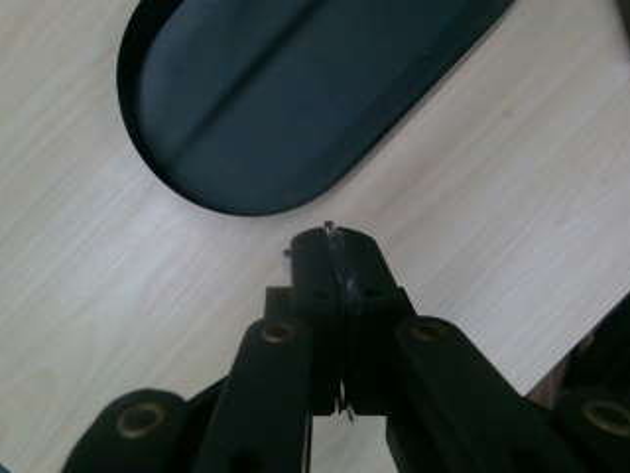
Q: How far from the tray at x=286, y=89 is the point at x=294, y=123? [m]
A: ~0.022 meters
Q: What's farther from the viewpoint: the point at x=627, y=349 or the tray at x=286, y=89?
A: The point at x=627, y=349
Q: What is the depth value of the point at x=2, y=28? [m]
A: ~0.254 meters
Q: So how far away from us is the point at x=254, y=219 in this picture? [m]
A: ~0.279 meters
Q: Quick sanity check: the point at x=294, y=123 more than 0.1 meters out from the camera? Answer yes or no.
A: Yes
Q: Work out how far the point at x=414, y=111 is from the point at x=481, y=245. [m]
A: ~0.101 meters
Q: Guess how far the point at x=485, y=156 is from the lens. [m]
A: ~0.291 meters
